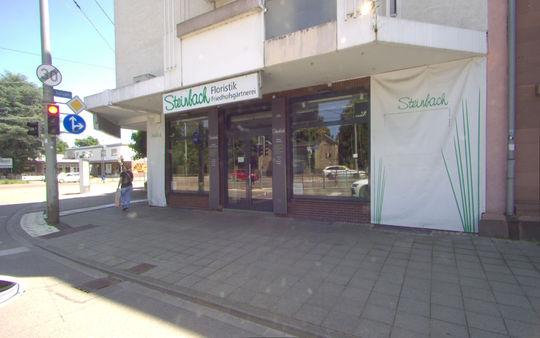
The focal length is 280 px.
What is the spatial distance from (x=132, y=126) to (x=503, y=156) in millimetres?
12249

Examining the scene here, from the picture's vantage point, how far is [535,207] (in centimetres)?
486

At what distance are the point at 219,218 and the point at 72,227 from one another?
407cm

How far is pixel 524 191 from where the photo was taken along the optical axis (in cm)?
497

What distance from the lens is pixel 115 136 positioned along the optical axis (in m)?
11.9

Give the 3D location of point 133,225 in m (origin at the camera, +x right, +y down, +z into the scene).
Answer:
(-3.60, 1.30, 7.28)

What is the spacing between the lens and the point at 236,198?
840 centimetres

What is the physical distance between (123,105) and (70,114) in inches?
57.6

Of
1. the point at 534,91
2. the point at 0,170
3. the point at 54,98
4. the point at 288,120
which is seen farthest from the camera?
the point at 0,170

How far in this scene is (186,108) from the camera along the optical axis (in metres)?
6.91

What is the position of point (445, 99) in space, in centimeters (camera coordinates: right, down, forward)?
(351, -144, 553)

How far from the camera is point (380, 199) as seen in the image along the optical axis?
6.21 meters

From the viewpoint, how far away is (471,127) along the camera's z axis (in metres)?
5.34

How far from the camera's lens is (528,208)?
16.1 feet

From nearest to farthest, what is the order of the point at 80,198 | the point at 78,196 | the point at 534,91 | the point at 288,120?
the point at 534,91, the point at 288,120, the point at 80,198, the point at 78,196

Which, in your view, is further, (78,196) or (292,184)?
(78,196)

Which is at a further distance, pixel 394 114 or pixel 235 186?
pixel 235 186

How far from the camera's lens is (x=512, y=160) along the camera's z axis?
4.91m

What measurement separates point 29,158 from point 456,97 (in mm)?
66210

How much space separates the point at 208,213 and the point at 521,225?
730cm

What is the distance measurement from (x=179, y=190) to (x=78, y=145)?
280 ft

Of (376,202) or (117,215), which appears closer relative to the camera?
(376,202)

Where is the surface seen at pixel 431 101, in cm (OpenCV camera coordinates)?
(330, -144, 567)
